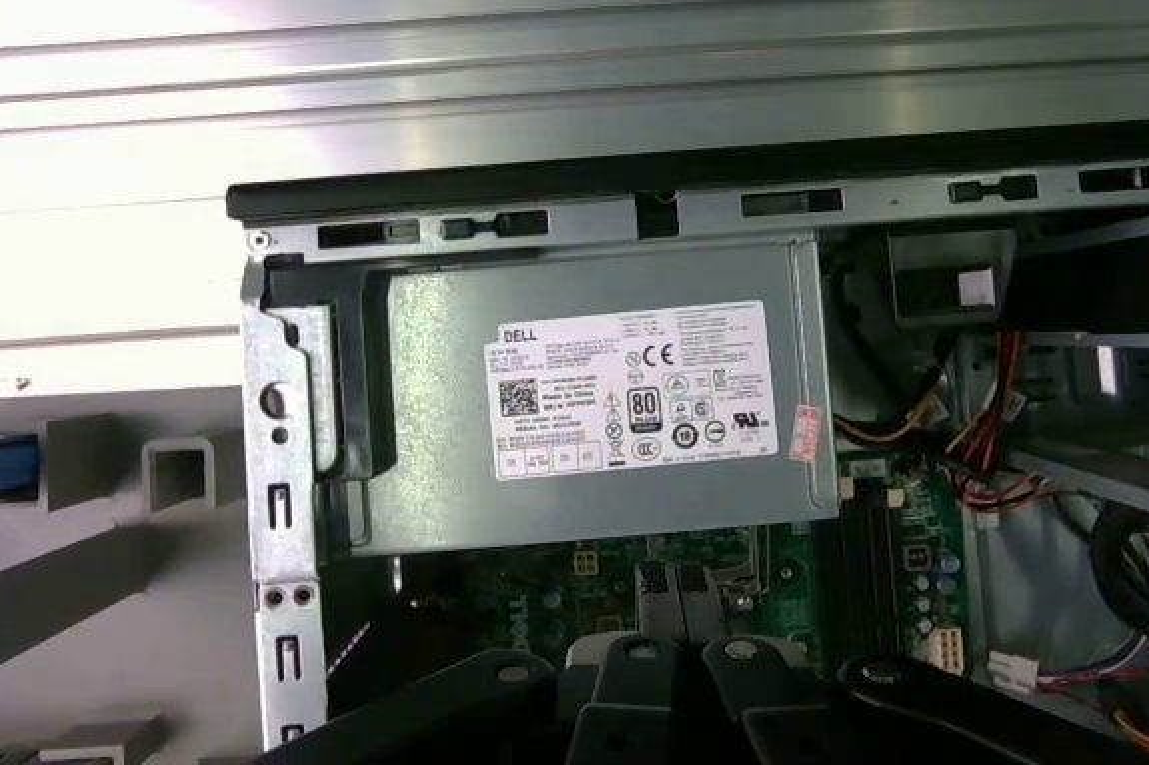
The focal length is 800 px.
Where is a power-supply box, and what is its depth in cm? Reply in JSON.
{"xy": [586, 408], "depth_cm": 21.4}
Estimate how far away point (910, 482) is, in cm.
35.3
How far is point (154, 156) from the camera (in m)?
0.375
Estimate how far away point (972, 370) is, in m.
0.360
